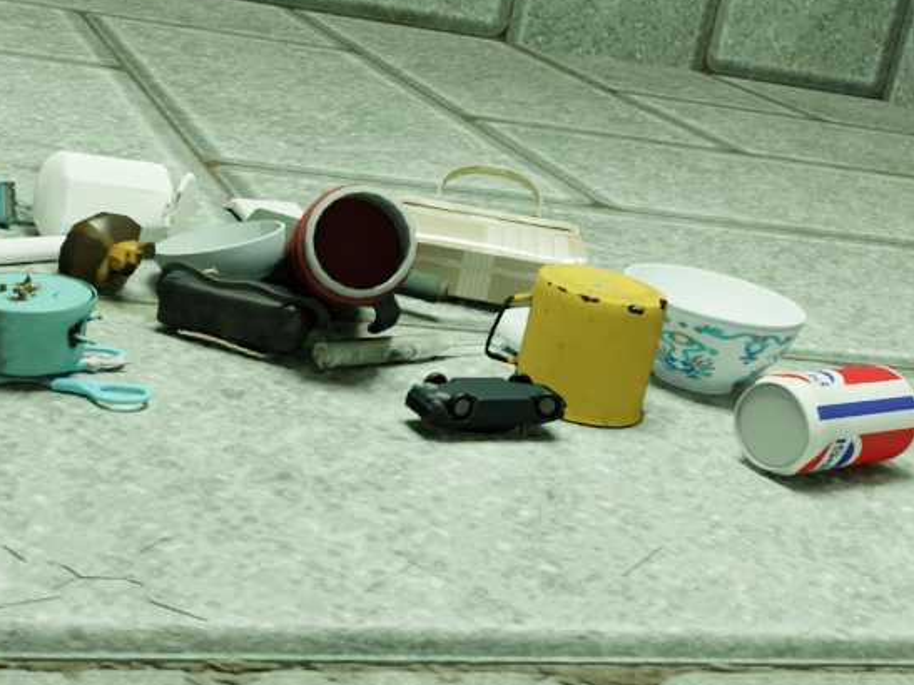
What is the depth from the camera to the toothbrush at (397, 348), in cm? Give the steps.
Opposite edges: (311, 360), (481, 344)
Real span across the line of sight ≈ 12.8 cm
Span in pixels = sqrt((481 - 311)^2 + (360 - 344)^2) = 171 px
Focal length ≈ 1530 px
Depth = focal length * real span / span in pixels = 1530 * 12.8 / 171 = 114.5 cm
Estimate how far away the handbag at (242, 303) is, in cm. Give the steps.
Opposite edges: (155, 283), (329, 328)
Real span across the line of sight ≈ 13.1 cm
Span in pixels = sqrt((329 - 155)^2 + (328 - 283)^2) = 180 px
Depth = focal length * real span / span in pixels = 1530 * 13.1 / 180 = 111.3 cm
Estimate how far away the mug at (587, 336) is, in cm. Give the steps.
Opposite edges: (494, 324), (653, 360)
Real span across the line of sight ≈ 11.9 cm
Span in pixels = sqrt((653 - 494)^2 + (360 - 324)^2) = 163 px
Depth = focal length * real span / span in pixels = 1530 * 11.9 / 163 = 111.7 cm
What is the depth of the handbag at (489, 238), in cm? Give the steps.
Opposite edges: (414, 236), (581, 237)
Real span across the line of sight ≈ 15.0 cm
Span in pixels = sqrt((581 - 414)^2 + (237 - 236)^2) = 167 px
Depth = focal length * real span / span in pixels = 1530 * 15.0 / 167 = 137.4 cm
